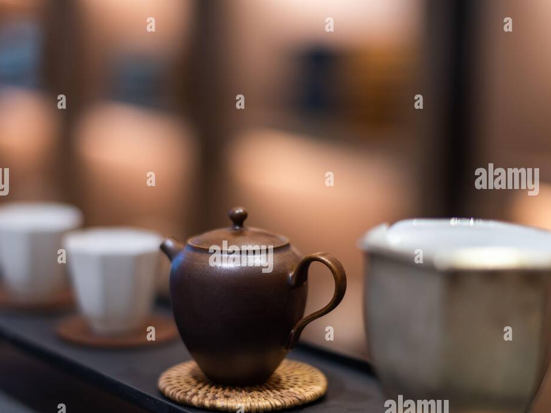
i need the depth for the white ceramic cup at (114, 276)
The white ceramic cup at (114, 276) sits about 868 millimetres away.
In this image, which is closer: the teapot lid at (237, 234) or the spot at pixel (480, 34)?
The teapot lid at (237, 234).
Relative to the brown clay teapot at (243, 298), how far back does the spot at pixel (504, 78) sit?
About 431 millimetres further away.
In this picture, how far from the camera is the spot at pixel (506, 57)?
1160 millimetres, roughly.
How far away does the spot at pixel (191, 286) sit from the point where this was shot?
It's 738 millimetres away.
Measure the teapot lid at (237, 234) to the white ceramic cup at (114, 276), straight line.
Around 139 millimetres, point to point.
